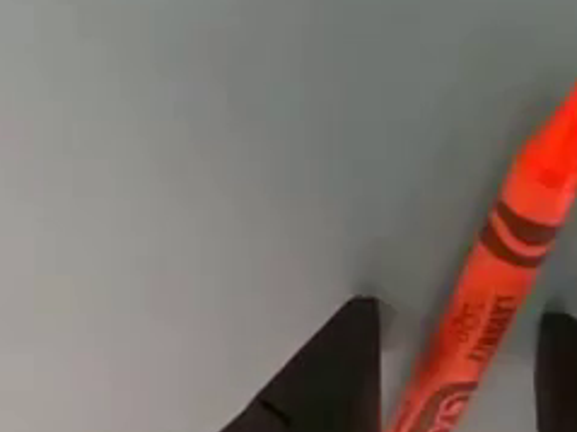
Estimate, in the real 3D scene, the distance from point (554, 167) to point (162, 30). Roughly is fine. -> approx 5 centimeters
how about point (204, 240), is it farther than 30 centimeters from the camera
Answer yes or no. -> No
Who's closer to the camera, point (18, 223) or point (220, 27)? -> Point (220, 27).
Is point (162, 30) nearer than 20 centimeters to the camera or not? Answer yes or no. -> Yes
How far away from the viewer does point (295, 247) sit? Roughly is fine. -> It's about 12 centimeters away.
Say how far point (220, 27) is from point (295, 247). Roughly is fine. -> 3 centimeters
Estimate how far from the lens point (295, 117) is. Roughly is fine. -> Roughly 11 centimeters.
